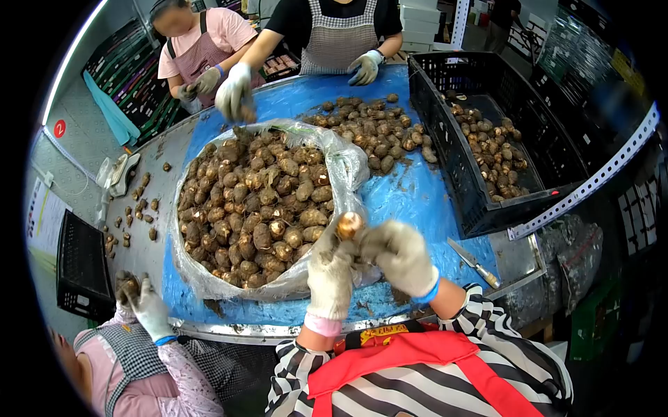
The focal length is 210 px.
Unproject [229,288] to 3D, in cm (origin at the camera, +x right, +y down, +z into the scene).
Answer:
(-25.0, 16.3, 37.6)

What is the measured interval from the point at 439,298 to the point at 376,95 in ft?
2.673

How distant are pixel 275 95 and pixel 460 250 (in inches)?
38.83

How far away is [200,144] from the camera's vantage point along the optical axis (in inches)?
32.51

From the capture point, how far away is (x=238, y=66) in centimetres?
39.6

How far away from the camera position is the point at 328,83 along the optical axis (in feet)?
2.852

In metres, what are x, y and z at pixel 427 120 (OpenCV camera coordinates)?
(0.272, -0.311, 0.649)

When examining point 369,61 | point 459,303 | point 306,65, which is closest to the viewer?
point 459,303

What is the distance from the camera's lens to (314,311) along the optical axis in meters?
0.282

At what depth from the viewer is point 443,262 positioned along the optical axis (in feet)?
1.689

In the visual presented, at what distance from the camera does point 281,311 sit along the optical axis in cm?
49.6

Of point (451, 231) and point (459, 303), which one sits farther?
point (451, 231)

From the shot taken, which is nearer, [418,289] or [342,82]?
[418,289]

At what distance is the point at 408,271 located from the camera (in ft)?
0.861

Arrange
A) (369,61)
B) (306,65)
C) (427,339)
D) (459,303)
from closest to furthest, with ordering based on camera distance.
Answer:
(427,339) < (459,303) < (369,61) < (306,65)

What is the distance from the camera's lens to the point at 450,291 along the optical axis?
0.284 m

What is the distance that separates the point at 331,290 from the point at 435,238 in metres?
0.367

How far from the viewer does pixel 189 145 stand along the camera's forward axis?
834 mm

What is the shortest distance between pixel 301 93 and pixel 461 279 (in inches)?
37.60

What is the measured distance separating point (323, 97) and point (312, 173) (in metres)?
0.554

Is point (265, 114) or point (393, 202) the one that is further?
point (265, 114)

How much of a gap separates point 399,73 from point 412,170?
592mm

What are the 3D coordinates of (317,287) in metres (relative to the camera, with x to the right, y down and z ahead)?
(-0.045, 0.108, 0.288)
